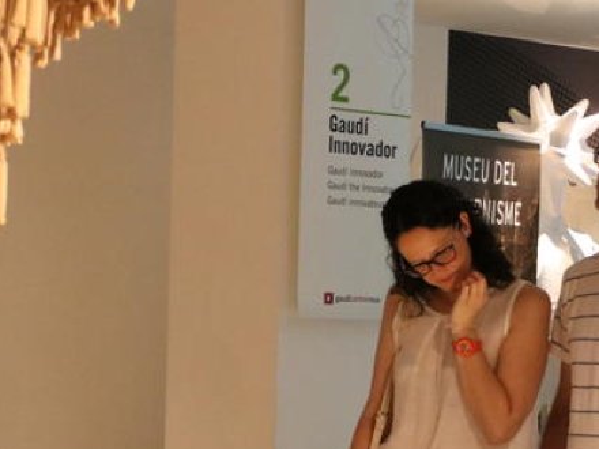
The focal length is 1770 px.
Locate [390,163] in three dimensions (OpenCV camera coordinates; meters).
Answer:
(0.34, -0.23, 6.67)

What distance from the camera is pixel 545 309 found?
4019 mm

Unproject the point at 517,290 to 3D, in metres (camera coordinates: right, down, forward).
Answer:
(0.49, 0.15, 4.04)

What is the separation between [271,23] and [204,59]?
320mm

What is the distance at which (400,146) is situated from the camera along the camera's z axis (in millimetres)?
6730

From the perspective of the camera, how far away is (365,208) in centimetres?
654

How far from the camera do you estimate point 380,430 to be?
416 cm

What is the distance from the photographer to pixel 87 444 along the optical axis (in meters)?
7.31

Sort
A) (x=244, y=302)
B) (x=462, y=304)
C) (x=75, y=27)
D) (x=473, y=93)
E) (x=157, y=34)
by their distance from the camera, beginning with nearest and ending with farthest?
(x=75, y=27)
(x=462, y=304)
(x=244, y=302)
(x=157, y=34)
(x=473, y=93)

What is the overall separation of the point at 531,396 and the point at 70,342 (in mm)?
3614

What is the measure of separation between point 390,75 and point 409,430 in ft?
8.96

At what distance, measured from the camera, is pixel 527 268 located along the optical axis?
787cm

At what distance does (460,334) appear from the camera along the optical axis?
394 cm

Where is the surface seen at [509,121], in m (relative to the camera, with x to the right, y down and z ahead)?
(1.06, -0.52, 9.01)

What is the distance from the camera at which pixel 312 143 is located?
6363 mm

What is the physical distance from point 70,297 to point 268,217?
1245 mm

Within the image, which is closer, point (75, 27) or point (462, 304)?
point (75, 27)

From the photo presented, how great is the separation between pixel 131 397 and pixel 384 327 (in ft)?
11.1

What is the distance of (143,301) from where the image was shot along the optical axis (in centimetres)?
750

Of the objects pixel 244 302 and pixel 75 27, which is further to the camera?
pixel 244 302

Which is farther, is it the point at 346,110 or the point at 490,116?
the point at 490,116

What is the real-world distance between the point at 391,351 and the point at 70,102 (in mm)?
3326

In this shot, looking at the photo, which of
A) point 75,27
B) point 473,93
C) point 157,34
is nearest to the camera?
point 75,27
